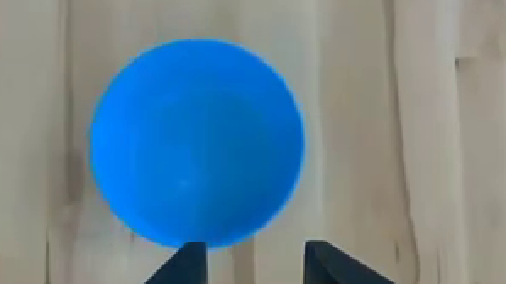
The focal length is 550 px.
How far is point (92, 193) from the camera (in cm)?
35.4
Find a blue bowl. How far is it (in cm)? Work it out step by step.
Pixel: (197, 129)
Opposite edges: (90, 143), (303, 143)
Apparent size = 303 - 90 = 213 px
Actual size ≈ 12.4 cm
Distance from the camera = focal length · actual size / apparent size = 550 · 12.4 / 213 = 32.0 cm
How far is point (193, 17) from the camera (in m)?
0.366
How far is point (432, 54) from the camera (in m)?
0.357
